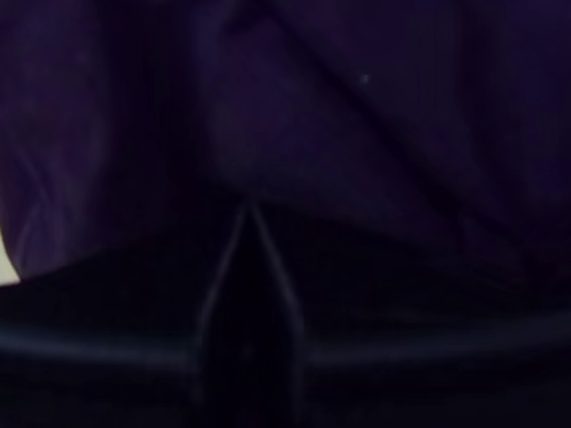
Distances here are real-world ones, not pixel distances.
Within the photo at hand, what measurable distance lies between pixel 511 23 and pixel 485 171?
0.100 feet

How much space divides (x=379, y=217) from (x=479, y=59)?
38 mm

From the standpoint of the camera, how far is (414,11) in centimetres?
10.2

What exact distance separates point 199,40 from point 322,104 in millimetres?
31

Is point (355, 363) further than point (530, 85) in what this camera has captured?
No

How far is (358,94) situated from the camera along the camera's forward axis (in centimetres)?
10.9

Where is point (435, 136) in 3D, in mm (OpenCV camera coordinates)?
(30, -15, 106)

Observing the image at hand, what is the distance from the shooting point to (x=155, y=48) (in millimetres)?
116

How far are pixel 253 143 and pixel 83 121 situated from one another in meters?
0.040

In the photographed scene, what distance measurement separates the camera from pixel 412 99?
105mm

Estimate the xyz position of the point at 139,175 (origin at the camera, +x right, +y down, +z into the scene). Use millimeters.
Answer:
(-33, -8, 120)

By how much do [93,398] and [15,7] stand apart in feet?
0.359

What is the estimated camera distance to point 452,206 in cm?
11.3

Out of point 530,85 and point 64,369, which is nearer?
point 64,369

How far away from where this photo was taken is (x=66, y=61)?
11.4 centimetres

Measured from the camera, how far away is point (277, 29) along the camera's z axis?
0.111 m

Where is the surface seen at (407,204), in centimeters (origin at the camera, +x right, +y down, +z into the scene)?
(2.5, -0.1, 11.3)

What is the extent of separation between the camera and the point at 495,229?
0.112m

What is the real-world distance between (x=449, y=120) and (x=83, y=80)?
0.262 feet

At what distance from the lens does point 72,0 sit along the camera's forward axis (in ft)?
0.369
